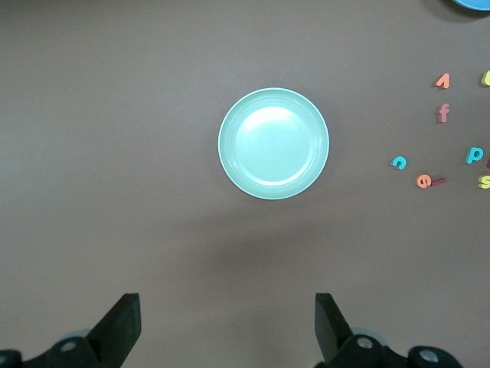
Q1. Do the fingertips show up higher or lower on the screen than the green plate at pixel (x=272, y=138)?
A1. Lower

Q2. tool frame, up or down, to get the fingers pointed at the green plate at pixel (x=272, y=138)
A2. Up

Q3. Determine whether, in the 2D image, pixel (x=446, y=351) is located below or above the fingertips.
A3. Below

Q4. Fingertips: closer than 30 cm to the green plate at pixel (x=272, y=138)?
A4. No

